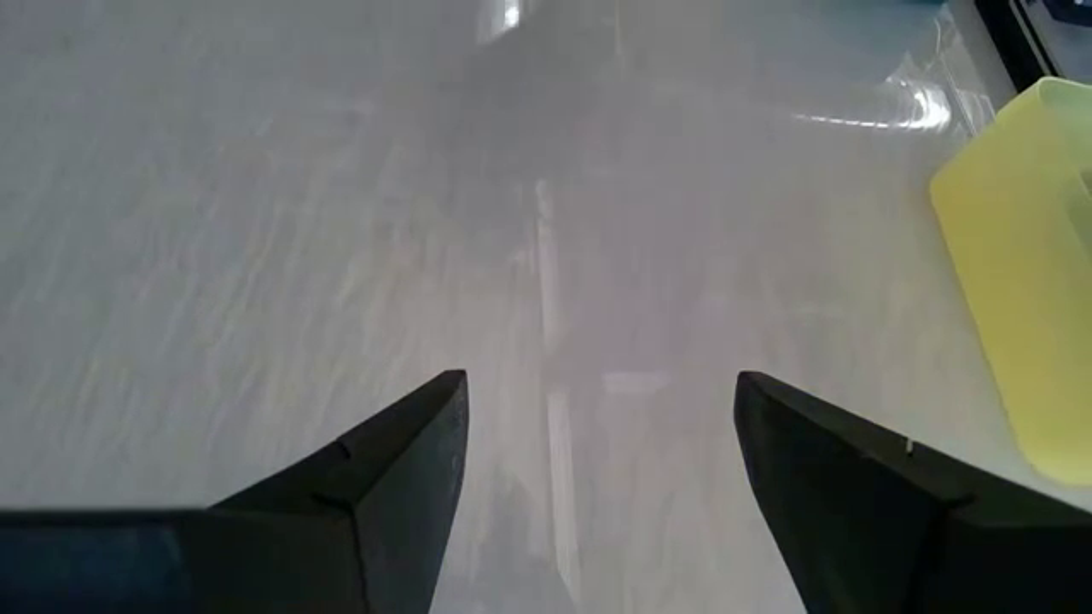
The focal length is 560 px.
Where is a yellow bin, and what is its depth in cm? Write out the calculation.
Location: (1021, 256)
Edges: (1010, 101), (1010, 428)
Size in the image = 428 − 101 = 327 px
True size ≈ 15.6 cm
Distance from the camera = focal length × true size ÷ size in the image = 560 × 15.6 ÷ 327 = 26.7 cm
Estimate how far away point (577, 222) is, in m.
0.24
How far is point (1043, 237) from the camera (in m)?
0.25
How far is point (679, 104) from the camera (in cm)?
28.9
